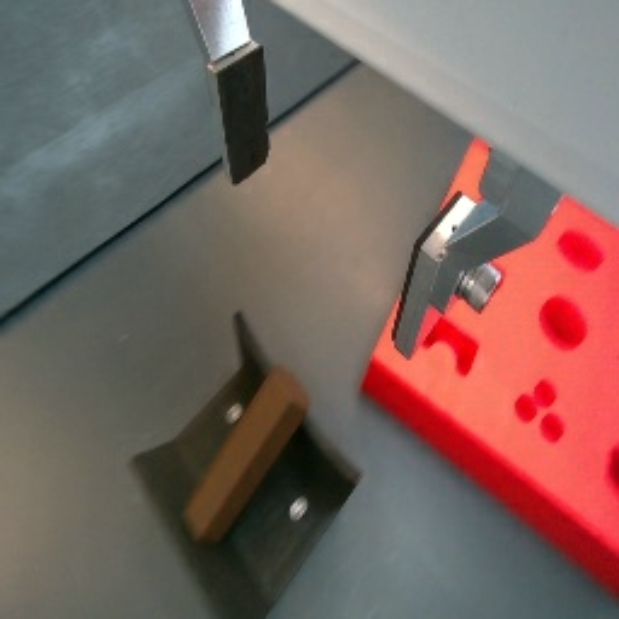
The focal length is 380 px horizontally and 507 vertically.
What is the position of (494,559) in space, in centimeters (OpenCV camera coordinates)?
(14.7, 14.4, 28.5)

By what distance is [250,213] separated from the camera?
0.400 meters

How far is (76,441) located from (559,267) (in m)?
0.427

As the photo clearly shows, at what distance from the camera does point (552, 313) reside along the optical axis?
13.04 inches

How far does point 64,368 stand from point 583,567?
43.4cm

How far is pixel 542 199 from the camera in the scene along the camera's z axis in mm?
85

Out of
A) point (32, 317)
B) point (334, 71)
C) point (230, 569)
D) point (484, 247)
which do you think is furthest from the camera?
point (334, 71)

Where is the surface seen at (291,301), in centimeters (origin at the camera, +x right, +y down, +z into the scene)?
(-1.1, -0.6, 36.2)

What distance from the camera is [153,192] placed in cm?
38.6

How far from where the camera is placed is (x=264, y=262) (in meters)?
0.378

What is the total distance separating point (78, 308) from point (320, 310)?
8.84 inches

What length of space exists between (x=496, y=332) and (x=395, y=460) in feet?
0.373

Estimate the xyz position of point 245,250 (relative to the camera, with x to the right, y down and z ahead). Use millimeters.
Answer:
(-58, -45, 382)

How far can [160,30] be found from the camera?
0.378 meters

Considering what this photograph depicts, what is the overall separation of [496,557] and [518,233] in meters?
0.267

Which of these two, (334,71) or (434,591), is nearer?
(434,591)

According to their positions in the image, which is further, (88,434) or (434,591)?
(88,434)

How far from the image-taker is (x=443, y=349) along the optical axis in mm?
296

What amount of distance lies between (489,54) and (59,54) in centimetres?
39.6

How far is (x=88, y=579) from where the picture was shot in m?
0.266

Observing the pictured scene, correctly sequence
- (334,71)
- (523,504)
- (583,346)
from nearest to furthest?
(523,504)
(583,346)
(334,71)

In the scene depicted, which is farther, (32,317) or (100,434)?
(32,317)

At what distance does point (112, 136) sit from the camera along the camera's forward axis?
36.3 centimetres
